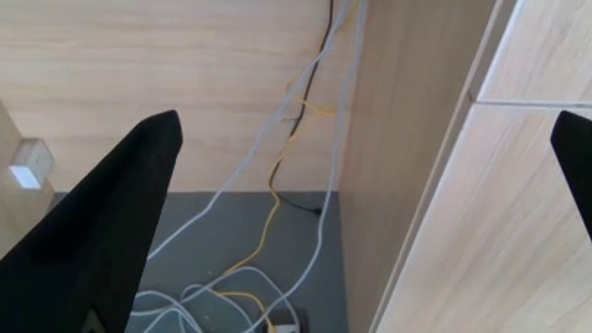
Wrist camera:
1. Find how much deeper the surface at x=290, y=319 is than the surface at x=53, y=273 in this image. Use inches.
by 40.4 in
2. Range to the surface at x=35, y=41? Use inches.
Roughly 37.5 in.
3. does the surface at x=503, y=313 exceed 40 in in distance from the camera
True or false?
false
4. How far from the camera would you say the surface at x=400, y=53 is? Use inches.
It's roughly 24.7 in from the lens.
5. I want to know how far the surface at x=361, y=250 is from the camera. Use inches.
The surface at x=361, y=250 sits about 36.3 in away.
